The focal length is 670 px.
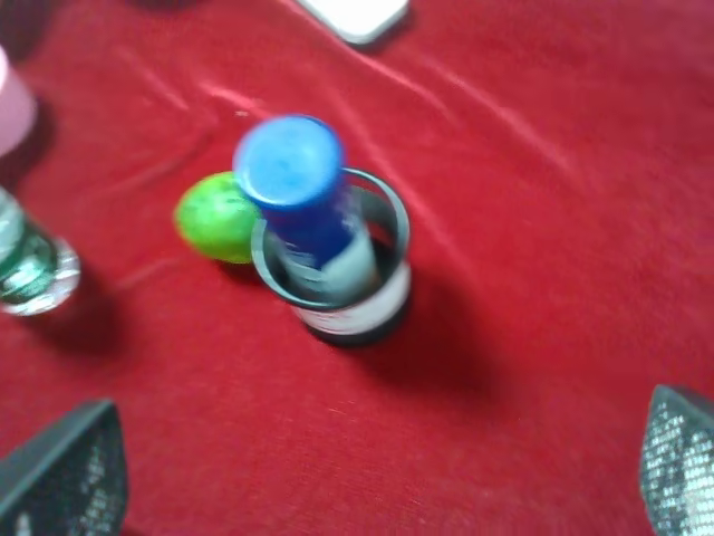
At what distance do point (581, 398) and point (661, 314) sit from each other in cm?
7.7

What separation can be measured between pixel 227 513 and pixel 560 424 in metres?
0.216

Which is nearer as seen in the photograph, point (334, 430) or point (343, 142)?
point (334, 430)

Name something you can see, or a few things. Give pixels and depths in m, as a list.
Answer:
- cup (355, 303): 0.370 m
- bottle (299, 184): 0.294 m

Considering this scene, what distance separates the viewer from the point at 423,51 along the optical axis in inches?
21.07

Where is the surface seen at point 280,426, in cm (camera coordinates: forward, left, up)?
(44.2, 4.9, -10.1)

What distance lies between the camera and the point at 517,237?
0.469 metres

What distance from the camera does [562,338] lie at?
0.439 metres

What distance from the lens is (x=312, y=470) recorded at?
429 millimetres

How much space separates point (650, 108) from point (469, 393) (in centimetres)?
24.9

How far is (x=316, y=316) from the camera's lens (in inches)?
15.41

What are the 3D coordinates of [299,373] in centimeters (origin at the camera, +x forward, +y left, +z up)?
(45.4, 3.7, -6.8)

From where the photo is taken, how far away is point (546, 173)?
0.484 metres

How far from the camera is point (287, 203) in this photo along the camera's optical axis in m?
0.293

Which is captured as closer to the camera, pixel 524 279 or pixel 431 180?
pixel 524 279

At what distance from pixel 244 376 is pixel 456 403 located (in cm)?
14.3

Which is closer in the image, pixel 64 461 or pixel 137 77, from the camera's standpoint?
pixel 64 461

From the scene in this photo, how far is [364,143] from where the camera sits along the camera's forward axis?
20.12 inches
